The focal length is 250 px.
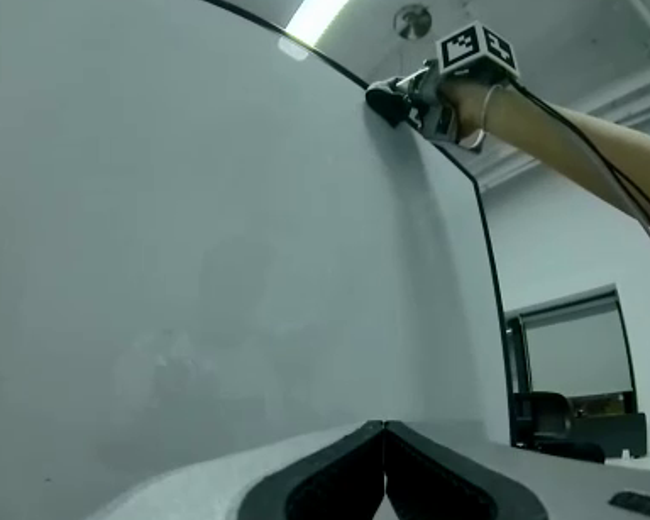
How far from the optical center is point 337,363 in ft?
0.625

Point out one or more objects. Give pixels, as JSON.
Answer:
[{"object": "board", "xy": [93, 239]}]

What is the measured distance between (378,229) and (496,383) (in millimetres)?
294

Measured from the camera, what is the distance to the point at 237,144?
0.221 metres

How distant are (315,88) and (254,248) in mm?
252

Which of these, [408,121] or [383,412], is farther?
[408,121]

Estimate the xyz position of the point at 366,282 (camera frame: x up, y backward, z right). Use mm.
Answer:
(-20, -238, 39)

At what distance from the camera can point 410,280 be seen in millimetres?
273

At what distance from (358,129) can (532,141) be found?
0.718ft

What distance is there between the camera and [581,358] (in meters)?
1.038

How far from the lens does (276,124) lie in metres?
0.255

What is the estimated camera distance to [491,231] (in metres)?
1.870

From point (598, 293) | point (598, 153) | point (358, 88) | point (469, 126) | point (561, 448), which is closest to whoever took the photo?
point (598, 153)

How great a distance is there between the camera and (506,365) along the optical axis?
0.330 meters

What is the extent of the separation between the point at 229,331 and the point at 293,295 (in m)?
0.052

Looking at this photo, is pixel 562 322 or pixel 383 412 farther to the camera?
pixel 562 322

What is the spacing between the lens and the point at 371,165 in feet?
1.037

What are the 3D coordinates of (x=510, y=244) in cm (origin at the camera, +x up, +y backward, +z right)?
(16.8, -167.7, 143.4)
